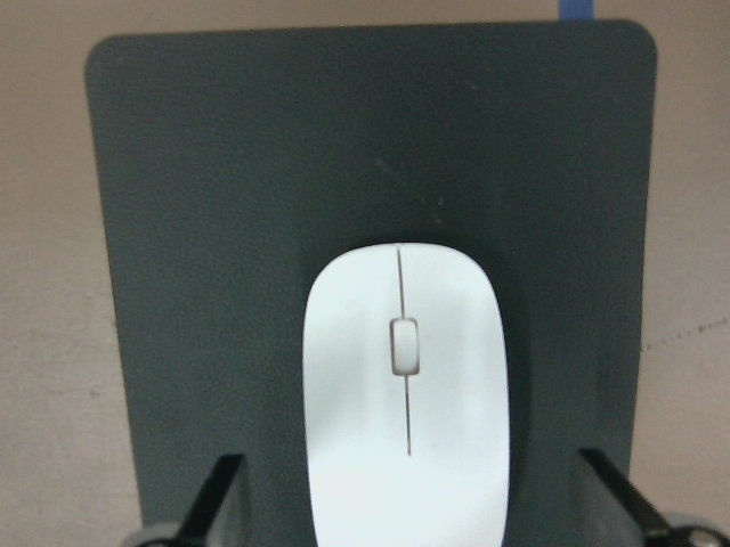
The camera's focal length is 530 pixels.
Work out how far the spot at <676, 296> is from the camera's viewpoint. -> 162 millimetres
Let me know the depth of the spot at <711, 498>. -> 175 millimetres
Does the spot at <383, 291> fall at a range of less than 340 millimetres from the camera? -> Yes
